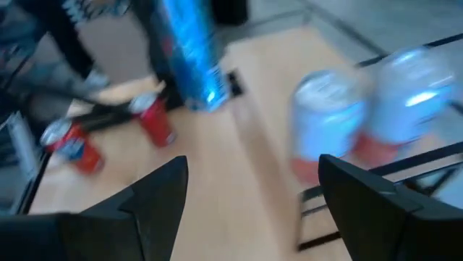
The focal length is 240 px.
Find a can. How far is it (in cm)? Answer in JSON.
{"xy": [65, 141], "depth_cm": 44.9}
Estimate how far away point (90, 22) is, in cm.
158.8
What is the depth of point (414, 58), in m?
0.21
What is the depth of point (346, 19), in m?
2.59
